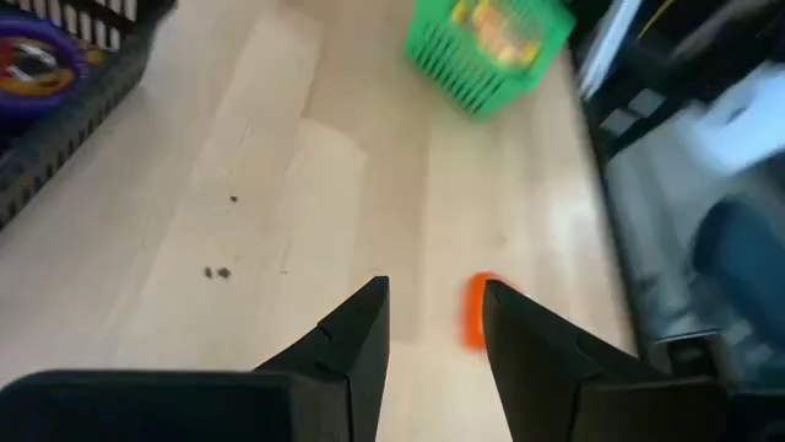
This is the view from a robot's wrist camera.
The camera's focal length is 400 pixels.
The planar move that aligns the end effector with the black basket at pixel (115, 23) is 16 cm to the left and 8 cm up.
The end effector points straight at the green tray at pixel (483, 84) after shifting 6 cm to the right and 5 cm up.
